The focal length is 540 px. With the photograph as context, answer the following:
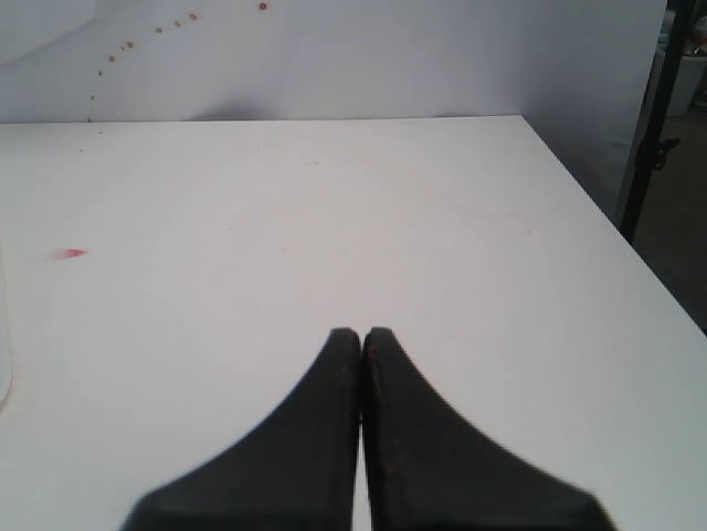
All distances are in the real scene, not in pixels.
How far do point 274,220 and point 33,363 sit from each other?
0.223 metres

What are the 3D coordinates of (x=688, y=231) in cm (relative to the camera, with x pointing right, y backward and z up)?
(118.9, -194.5, 4.2)

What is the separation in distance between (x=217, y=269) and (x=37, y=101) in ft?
1.377

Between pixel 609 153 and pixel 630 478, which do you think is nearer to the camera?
pixel 630 478

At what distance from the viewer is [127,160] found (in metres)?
0.608

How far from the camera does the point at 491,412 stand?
1.058 ft

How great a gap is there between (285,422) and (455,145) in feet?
1.994

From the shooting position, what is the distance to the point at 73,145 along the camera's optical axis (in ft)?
2.104

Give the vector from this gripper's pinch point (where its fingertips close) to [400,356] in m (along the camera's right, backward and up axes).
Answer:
(0.007, 0.020, 0.013)

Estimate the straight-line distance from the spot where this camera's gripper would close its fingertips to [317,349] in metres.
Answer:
0.249

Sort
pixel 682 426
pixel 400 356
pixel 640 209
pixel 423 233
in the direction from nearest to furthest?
pixel 400 356
pixel 682 426
pixel 423 233
pixel 640 209

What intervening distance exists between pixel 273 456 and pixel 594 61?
2.409ft

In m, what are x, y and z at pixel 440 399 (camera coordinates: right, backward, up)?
(0.014, -0.086, -0.025)

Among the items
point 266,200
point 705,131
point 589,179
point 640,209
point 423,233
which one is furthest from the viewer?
point 705,131

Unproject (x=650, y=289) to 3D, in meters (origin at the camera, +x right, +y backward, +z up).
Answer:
(0.229, -0.422, -0.035)

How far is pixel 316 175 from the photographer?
0.583 meters

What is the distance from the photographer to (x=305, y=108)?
71.6cm

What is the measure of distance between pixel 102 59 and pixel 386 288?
1.567 ft

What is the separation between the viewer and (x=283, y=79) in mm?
694

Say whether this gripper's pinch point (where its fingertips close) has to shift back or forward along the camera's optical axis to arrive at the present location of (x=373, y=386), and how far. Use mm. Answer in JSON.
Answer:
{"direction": "back", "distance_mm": 28}

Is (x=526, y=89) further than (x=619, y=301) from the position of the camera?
Yes

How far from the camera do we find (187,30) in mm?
651

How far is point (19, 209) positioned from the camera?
20.31 inches

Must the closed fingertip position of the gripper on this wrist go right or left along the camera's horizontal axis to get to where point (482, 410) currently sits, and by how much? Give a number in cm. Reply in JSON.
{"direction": "right", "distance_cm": 7.5}

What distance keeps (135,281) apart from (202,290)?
2.21 inches

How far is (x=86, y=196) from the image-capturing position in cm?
54.0

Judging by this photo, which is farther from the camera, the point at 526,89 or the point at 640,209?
the point at 640,209
